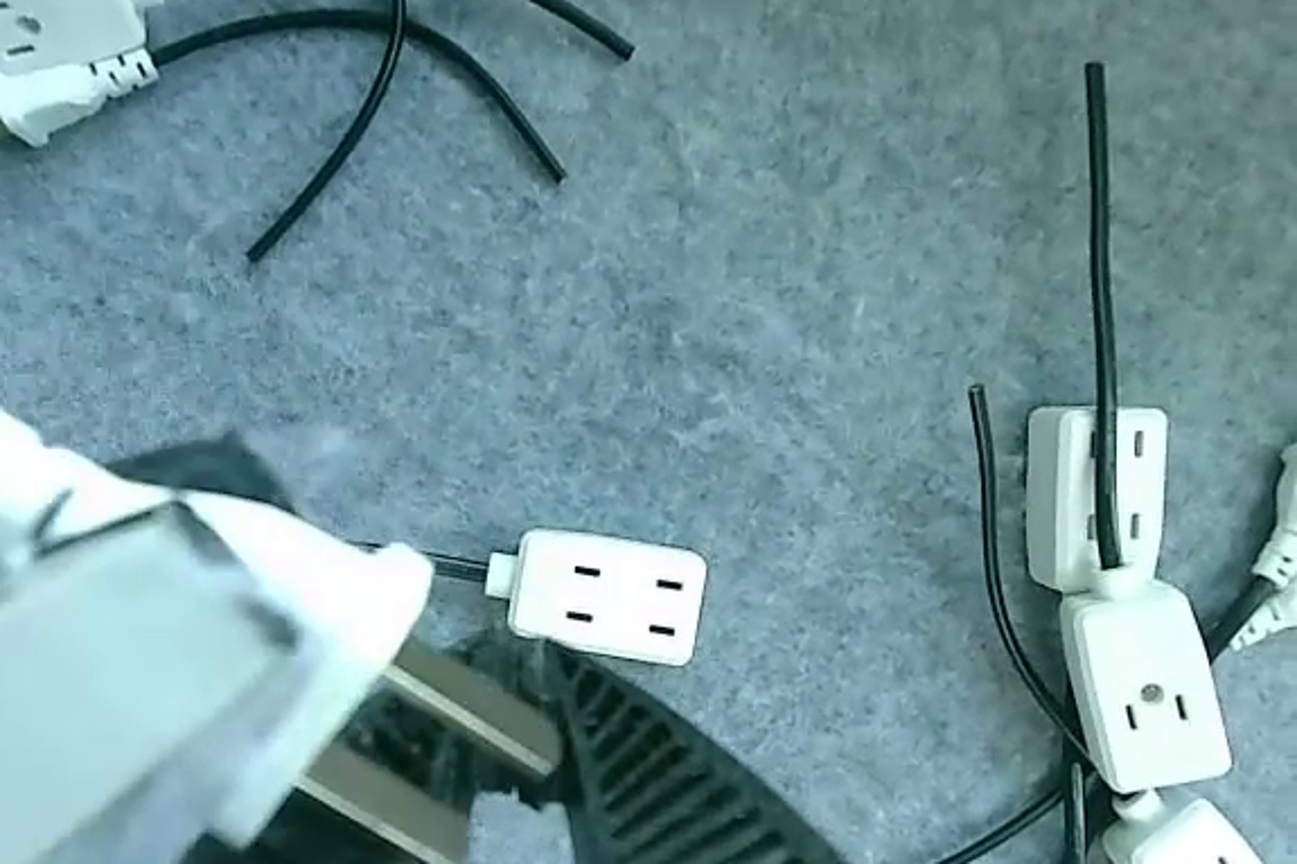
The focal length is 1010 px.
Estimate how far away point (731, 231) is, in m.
0.283
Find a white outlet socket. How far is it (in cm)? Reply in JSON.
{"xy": [598, 596], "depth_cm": 26.5}
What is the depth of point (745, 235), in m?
0.283
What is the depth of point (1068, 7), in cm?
28.5
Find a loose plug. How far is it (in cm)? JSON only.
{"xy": [50, 86], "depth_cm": 25.8}
